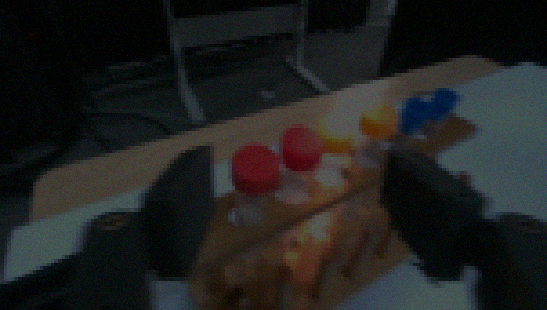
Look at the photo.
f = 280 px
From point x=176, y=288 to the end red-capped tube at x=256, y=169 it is 14.1 centimeters.
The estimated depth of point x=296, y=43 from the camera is 174.2 centimeters.
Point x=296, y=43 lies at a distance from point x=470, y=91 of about 144.3 centimeters.
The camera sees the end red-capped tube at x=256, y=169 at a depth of 11.5 centimeters.
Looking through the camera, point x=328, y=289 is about 19.4 centimeters away.
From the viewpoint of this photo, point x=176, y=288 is 20.2 centimeters away.
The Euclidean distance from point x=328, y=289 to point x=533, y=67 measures 58.8 centimeters.
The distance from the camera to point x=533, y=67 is 50.4 centimeters.
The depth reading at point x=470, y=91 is 44.0 centimeters.
